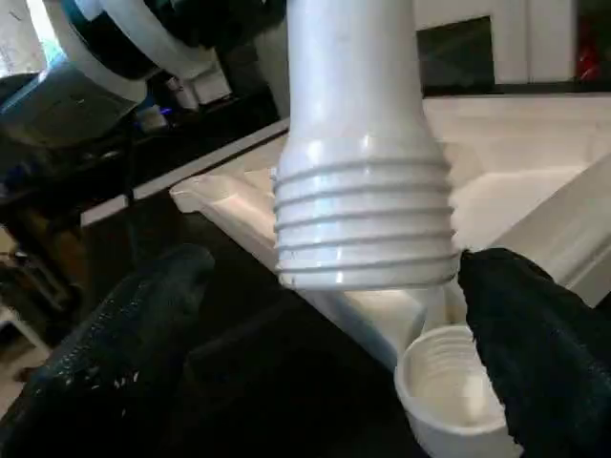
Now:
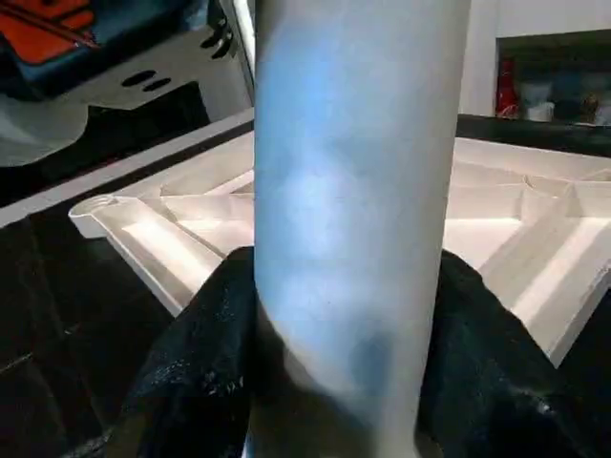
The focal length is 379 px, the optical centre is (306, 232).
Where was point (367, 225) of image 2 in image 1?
[380, 45]
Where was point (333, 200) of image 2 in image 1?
[358, 32]
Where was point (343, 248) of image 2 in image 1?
[366, 63]
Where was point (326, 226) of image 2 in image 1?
[355, 50]
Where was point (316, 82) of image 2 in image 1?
out of view
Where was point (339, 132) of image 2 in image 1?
out of view
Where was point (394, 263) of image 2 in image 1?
[401, 73]
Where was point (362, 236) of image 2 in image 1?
[377, 53]
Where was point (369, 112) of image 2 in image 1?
out of view
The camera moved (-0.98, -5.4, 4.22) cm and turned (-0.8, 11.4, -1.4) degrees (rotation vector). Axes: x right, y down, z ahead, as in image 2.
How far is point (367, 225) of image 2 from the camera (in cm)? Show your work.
In image 1: (380, 45)
Lens distortion: small
Corrected for the turn = (380, 45) rotated by (0.8, -11.4, 1.4) degrees = (308, 43)
Disparity in y = 43 − 225 = -182 px
Pixels from centre = 43 − 232 = -189 px
Depth = (focal length × move down − pixels from centre × move ahead) ÷ disparity = (379 × (-5.4) − (-189) × 4.22) ÷ (-182) = (-2046.6 − (-797.58)) ÷ (-182) = -1249.02 ÷ (-182) = 6.9 cm
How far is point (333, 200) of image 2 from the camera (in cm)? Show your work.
In image 1: (358, 32)
Lens distortion: small
Corrected for the turn = (358, 32) rotated by (0.8, -11.4, 1.4) degrees = (287, 27)
Disparity in y = 27 − 200 = -173 px
Pixels from centre = 27 − 232 = -205 px
Depth = (focal length × move down − pixels from centre × move ahead) ÷ disparity = (379 × (-5.4) − (-205) × 4.22) ÷ (-173) = (-2046.6 − (-865.1)) ÷ (-173) = -1181.5 ÷ (-173) = 6.8 cm
